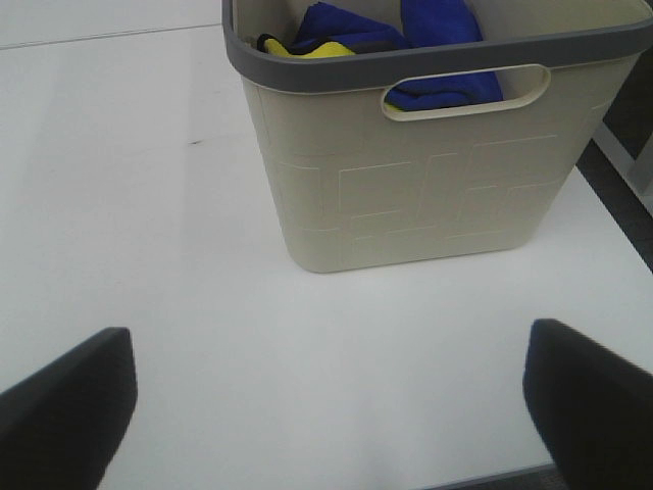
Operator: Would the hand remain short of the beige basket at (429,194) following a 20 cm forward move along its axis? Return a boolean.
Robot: true
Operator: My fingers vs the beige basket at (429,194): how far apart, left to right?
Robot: Maybe 3 in to the right.
